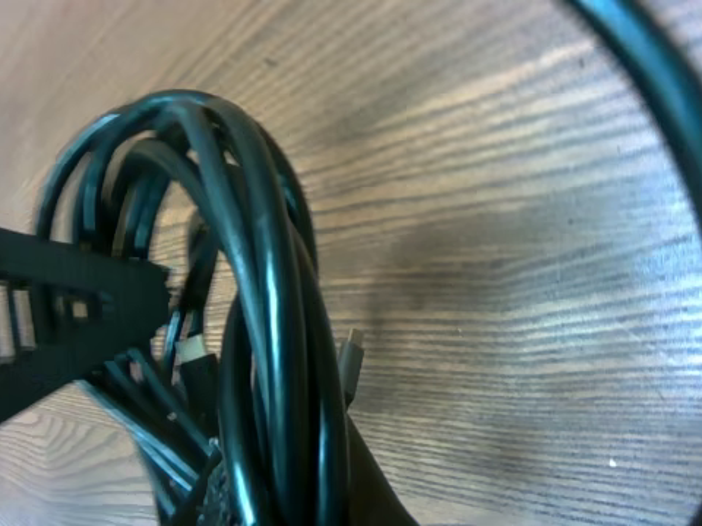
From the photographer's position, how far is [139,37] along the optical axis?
39.6 centimetres

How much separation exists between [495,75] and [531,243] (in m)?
0.069

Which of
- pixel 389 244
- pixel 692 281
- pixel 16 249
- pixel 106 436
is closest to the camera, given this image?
pixel 16 249

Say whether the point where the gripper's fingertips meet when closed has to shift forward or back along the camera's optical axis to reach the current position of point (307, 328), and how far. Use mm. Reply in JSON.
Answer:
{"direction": "back", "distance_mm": 22}

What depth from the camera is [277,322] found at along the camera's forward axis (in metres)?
0.069

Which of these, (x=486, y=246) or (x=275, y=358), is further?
(x=486, y=246)

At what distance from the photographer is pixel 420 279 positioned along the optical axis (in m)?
0.204

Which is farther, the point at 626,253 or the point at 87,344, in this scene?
the point at 626,253

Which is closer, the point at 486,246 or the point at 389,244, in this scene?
the point at 486,246

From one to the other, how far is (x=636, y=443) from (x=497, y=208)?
89 mm

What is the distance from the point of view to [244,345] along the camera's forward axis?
0.247 feet

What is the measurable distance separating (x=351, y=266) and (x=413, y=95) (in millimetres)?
82

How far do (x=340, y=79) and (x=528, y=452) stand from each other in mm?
188

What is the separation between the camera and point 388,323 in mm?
212

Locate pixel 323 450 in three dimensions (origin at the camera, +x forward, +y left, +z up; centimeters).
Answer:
(6.8, 0.4, -2.7)

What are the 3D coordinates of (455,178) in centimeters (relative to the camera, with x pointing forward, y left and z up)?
(19.8, -4.2, 3.4)

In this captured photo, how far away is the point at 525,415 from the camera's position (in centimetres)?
17.3

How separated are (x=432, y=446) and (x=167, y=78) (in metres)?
0.323

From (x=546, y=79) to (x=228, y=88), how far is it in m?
0.202

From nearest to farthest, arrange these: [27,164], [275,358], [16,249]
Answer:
1. [275,358]
2. [16,249]
3. [27,164]

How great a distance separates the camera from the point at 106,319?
104 mm

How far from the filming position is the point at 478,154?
0.631ft

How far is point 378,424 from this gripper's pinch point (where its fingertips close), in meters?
0.123

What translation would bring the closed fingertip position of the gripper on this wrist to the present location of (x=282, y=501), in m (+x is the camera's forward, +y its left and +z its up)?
(-0.030, 0.001, 0.001)

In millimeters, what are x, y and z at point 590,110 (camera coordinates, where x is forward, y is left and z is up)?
(169, -81, 52)

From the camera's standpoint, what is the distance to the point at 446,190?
200mm

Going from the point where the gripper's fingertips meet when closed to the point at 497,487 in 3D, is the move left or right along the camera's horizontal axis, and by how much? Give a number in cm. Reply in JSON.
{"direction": "right", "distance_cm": 6.1}
